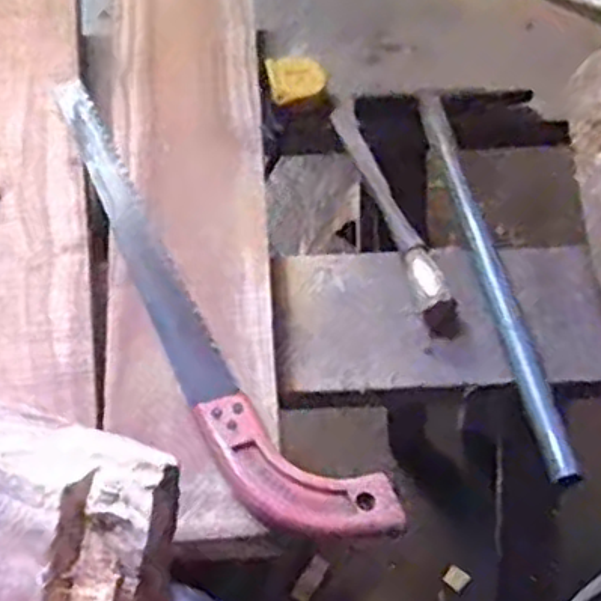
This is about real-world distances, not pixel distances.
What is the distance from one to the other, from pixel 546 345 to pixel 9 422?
1.615 feet

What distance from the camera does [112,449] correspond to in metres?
0.28

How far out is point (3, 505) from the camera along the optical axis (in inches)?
10.50

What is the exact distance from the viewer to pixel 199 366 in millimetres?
620

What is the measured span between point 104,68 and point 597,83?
43.1 cm

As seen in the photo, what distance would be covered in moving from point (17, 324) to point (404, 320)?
0.958 feet

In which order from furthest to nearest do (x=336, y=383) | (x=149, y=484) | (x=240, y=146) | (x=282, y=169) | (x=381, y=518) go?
(x=282, y=169) → (x=240, y=146) → (x=336, y=383) → (x=381, y=518) → (x=149, y=484)

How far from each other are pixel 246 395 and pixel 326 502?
98mm

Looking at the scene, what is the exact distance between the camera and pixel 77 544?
0.26 m

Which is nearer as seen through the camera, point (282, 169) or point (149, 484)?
point (149, 484)

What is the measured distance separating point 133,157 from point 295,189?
0.72m

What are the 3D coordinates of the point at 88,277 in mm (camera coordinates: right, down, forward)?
(-164, -18, 668)

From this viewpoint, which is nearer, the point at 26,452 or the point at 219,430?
the point at 26,452

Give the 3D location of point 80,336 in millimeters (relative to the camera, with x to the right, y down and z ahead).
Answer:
(-162, 26, 634)

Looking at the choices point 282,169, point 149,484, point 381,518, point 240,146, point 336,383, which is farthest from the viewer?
point 282,169

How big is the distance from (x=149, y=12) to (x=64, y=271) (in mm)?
313

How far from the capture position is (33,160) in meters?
0.73

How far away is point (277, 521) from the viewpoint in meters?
0.55

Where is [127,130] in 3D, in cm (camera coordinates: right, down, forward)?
(-15.0, -14.6, 76.1)

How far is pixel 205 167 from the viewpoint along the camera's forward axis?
73.3 centimetres

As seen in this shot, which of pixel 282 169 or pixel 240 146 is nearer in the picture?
pixel 240 146

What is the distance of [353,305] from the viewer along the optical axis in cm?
69.3

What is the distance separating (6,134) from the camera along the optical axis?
75.3cm
